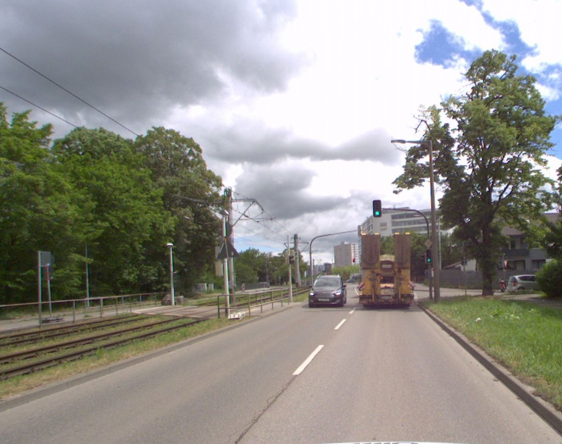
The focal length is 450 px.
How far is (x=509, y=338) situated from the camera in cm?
757

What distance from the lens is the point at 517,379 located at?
5.32 metres

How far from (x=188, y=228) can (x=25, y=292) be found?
16557mm

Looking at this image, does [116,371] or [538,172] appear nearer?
[116,371]

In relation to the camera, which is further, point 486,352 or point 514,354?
point 486,352

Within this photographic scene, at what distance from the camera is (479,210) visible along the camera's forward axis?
2477 centimetres

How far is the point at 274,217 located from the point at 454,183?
14044mm

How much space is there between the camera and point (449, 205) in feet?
71.5

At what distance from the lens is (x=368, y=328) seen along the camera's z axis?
41.2 ft

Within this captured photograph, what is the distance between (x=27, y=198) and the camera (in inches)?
1139

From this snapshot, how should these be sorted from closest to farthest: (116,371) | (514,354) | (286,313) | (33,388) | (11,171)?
(514,354)
(33,388)
(116,371)
(286,313)
(11,171)

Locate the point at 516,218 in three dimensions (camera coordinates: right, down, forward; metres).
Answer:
(14.09, -0.33, 24.52)

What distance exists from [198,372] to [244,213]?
21608 mm

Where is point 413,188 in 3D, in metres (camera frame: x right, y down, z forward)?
(6.69, -1.71, 21.63)

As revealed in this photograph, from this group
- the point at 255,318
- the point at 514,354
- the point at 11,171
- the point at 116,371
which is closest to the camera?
the point at 514,354

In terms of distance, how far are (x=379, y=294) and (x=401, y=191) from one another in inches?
229

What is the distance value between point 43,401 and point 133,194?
3331cm

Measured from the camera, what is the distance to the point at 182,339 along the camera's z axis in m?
11.5

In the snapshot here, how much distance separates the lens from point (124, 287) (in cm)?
4256

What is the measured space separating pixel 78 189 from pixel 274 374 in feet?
99.8

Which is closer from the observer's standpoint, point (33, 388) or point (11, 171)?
point (33, 388)

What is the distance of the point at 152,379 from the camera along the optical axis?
23.9 ft

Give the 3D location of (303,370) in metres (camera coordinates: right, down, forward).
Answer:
(0.39, 2.43, 7.24)
